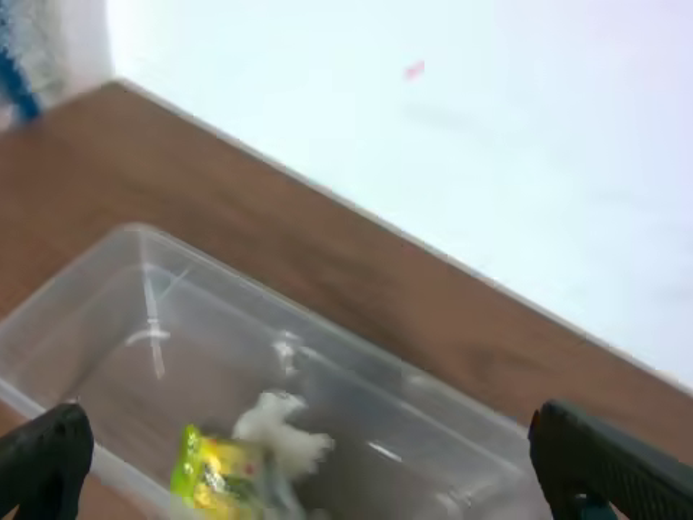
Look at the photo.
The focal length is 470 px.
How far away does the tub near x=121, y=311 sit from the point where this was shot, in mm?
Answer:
The distance between the lens and the tub near x=121, y=311 is 330 mm.
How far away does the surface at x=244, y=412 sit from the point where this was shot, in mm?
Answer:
The distance between the lens and the surface at x=244, y=412 is 340 mm.
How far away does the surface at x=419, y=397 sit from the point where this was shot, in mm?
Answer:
The distance between the lens and the surface at x=419, y=397 is 300 mm.
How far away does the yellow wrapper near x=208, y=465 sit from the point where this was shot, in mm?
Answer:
The distance between the lens and the yellow wrapper near x=208, y=465 is 288 mm.
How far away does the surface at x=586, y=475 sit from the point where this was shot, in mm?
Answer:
The distance between the lens and the surface at x=586, y=475 is 81 mm.
